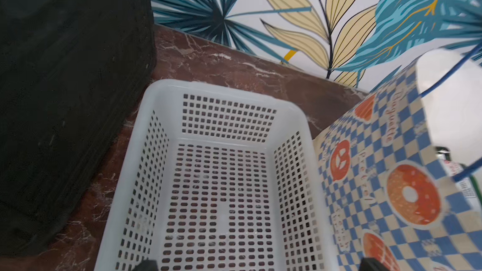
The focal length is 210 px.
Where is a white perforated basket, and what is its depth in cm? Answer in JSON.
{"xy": [217, 209], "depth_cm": 35.3}
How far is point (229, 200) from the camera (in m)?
0.374
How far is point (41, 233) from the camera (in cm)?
23.5
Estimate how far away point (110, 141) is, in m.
0.339
